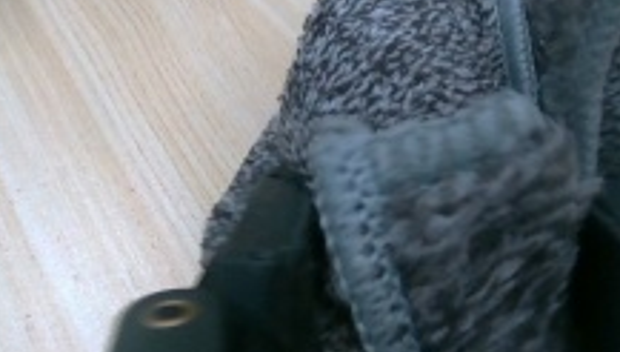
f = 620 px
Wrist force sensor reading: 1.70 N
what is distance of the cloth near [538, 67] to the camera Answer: 8.8 centimeters
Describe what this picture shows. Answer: A close-up shows fuzzy gray fabric with stitched edges against dark gripper parts, with a light wood-grain surface beside it.
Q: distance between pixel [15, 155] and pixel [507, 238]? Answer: 14.3 centimeters
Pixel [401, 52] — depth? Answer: 9.0 centimeters
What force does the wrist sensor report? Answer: 1.70 N
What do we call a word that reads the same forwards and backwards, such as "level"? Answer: It is called a palindrome.
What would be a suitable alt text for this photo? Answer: Fuzzy gray fabric beside a robot gripper on a light wood-grain surface.
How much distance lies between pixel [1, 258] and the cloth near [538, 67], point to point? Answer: 13.6 centimeters
